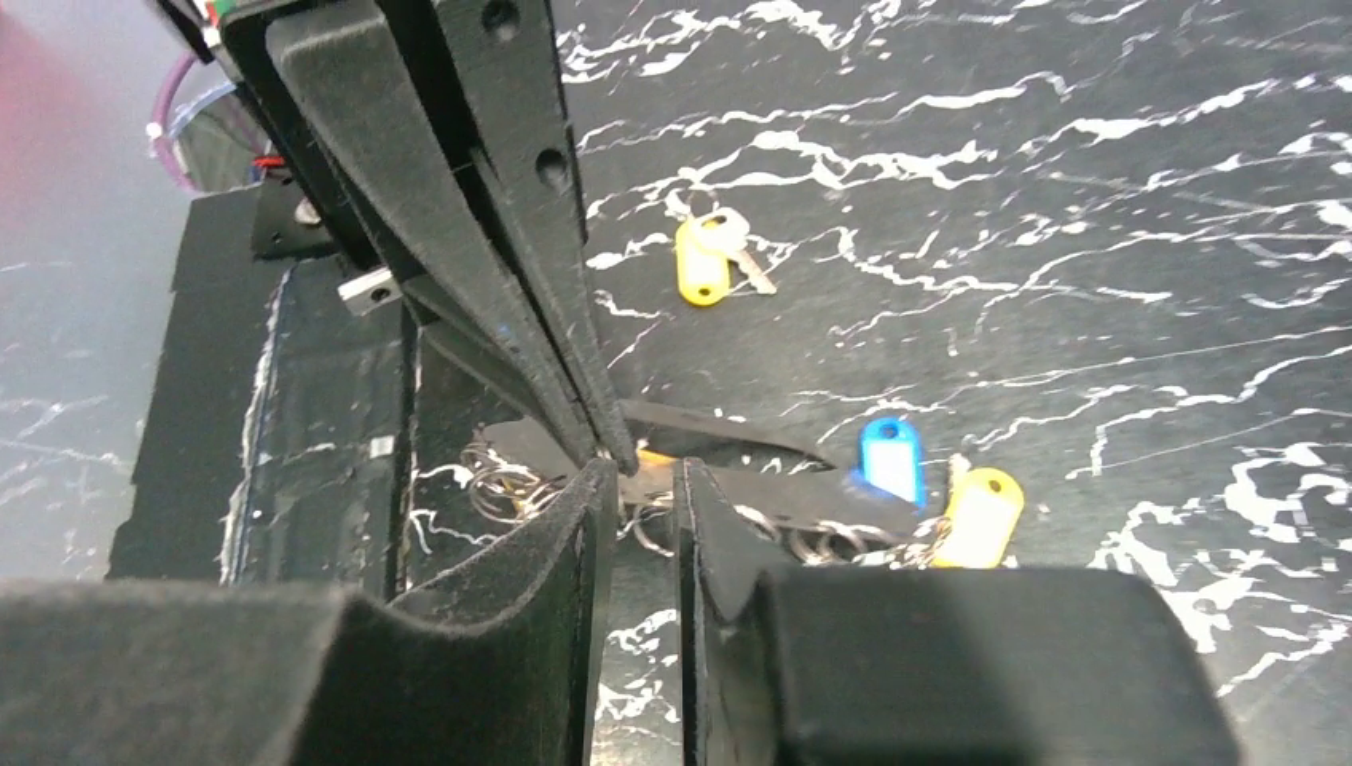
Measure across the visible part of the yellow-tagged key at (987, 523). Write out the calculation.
Actual size ≈ 2.4 cm
Endpoints: (945, 512), (1013, 530)
Size in pixels = sqrt((1013 - 945)^2 + (530 - 512)^2) = 70 px
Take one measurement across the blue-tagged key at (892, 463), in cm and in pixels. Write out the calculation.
Actual size ≈ 2.3 cm
Endpoints: (861, 467), (921, 460)
Size in pixels = sqrt((921 - 861)^2 + (467 - 460)^2) = 60 px
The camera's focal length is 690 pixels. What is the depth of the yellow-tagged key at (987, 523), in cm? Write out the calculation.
Depth = focal length * actual size / size in pixels = 690 * 2.4 / 70 = 23.7 cm
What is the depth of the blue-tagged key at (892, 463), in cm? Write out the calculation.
Depth = focal length * actual size / size in pixels = 690 * 2.3 / 60 = 26.4 cm
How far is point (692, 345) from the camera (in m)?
0.30
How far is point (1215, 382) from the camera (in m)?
0.27
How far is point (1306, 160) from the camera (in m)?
0.32
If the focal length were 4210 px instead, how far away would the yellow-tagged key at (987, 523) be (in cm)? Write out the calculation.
Depth = focal length * actual size / size in pixels = 4210 * 2.4 / 70 = 144.3 cm
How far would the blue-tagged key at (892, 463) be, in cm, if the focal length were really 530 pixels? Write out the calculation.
Depth = focal length * actual size / size in pixels = 530 * 2.3 / 60 = 20.3 cm
